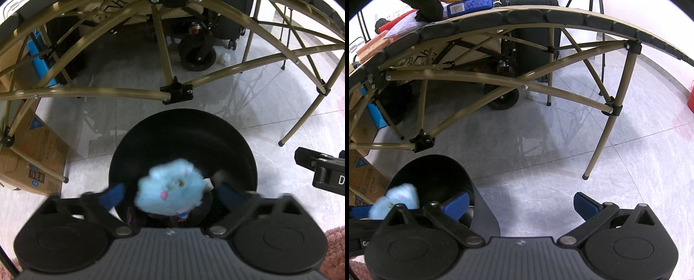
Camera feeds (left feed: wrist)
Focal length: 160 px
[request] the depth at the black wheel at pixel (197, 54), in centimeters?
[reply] 62.2 cm
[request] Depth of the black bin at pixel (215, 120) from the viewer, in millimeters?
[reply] 258 mm
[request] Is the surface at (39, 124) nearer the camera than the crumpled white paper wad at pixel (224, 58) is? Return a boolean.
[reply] true
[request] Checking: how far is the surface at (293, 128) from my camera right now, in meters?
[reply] 0.425 m
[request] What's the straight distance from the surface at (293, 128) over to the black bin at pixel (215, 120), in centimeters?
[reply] 37.7 cm
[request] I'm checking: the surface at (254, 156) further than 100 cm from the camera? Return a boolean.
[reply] false
